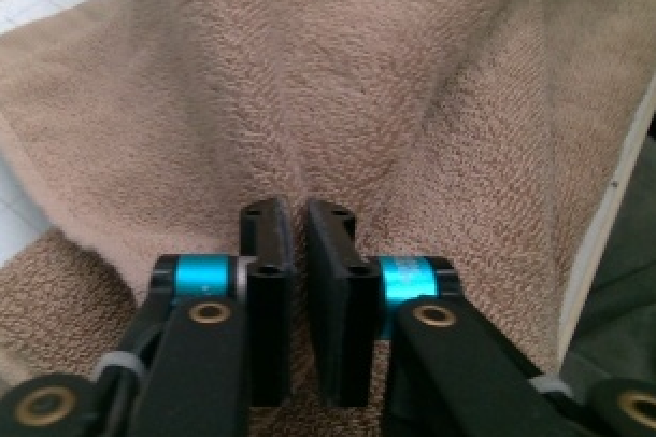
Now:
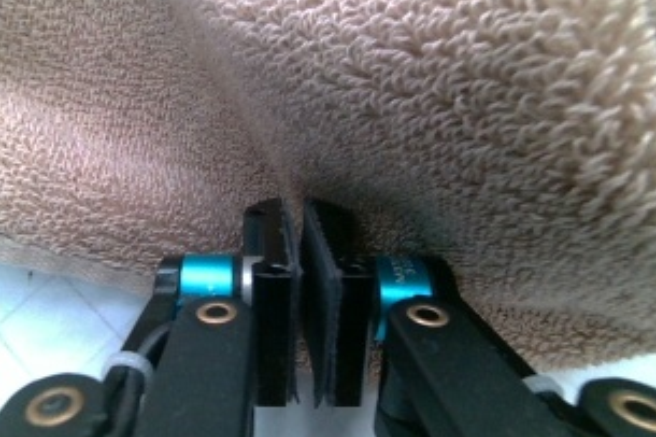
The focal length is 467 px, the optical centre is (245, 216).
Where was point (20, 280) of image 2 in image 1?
out of view
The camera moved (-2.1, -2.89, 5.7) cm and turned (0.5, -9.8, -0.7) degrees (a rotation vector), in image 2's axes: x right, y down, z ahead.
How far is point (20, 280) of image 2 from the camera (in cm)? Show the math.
In image 1: out of view, so can't triangulate
Depth ~ 11.6 cm
